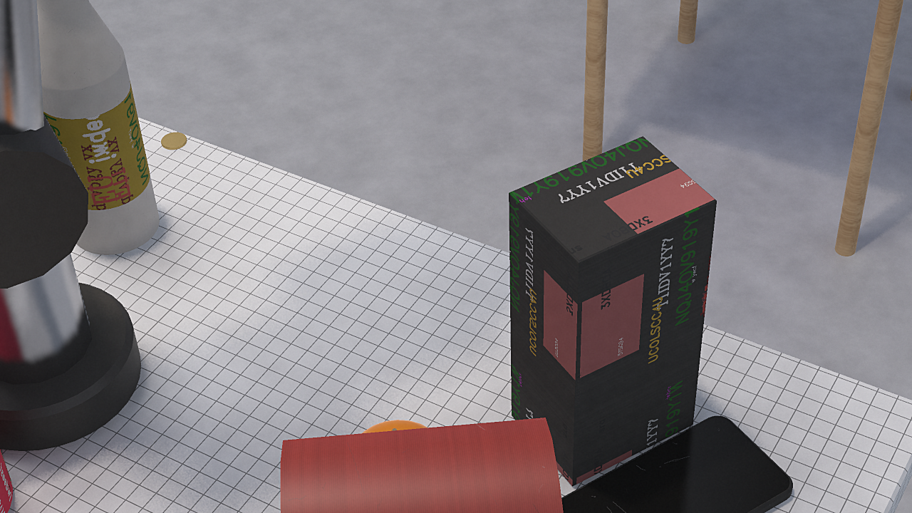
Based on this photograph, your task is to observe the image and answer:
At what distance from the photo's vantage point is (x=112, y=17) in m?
2.627

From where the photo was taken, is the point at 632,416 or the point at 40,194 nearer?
the point at 40,194

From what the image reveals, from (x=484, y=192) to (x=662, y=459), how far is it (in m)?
1.387

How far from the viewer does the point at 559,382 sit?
33.43 inches

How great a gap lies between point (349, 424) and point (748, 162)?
146.7 cm

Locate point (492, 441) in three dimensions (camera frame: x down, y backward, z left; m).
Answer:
(0.052, -0.441, -0.010)

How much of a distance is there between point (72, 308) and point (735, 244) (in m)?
1.397

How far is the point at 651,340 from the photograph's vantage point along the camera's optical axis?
846 mm

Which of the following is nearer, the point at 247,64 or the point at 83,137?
the point at 83,137

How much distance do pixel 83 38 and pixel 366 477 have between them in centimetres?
58.7

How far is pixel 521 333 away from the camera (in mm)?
870

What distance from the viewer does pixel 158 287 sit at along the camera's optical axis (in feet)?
3.360

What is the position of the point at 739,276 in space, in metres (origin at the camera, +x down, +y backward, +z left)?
(0.027, -2.114, -0.384)

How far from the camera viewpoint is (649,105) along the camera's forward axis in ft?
7.876

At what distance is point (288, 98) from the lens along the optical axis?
244.3 cm

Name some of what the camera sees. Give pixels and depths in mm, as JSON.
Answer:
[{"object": "box", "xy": [608, 303], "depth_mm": 805}]

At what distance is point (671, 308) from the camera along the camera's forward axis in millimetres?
838

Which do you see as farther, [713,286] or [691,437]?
[713,286]
